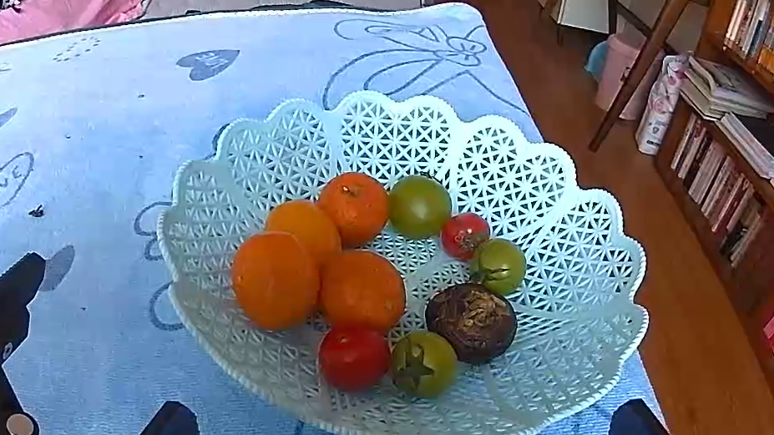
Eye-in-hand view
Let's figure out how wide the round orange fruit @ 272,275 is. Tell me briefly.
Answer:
Width-wise, the round orange fruit @ 272,275 comes in at 3.7 centimetres.
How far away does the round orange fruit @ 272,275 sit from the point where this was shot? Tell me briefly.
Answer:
Along the camera's viewing axis, the round orange fruit @ 272,275 is 20.2 centimetres out.
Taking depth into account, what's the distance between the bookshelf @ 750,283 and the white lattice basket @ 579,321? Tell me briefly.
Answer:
The estimated distance from the white lattice basket @ 579,321 to the bookshelf @ 750,283 is 138.7 centimetres.
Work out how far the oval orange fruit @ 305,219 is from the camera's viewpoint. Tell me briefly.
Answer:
The oval orange fruit @ 305,219 is at a depth of 23.6 centimetres.
